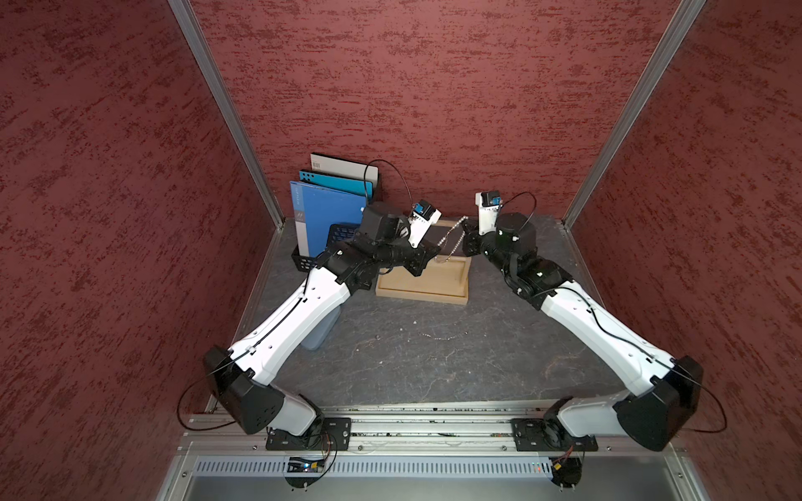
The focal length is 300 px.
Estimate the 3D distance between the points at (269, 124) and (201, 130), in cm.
20.0
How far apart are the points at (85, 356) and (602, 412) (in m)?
0.903
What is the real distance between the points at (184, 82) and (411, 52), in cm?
57.1
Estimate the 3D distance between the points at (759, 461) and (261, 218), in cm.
145.7
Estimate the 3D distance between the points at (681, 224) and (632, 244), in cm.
16.1
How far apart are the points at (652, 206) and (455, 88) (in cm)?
64.4
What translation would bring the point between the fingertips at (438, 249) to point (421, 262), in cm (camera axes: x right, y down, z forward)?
-4.3, 2.5, -9.7
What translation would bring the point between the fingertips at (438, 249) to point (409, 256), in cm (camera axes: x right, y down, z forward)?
-6.8, 1.4, -9.0
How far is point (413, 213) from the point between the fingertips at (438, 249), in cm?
13.6
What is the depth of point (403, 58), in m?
0.801
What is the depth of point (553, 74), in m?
0.836
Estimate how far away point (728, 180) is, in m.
0.642
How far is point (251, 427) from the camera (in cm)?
42.6
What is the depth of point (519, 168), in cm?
108.0
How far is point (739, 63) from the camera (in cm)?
62.3
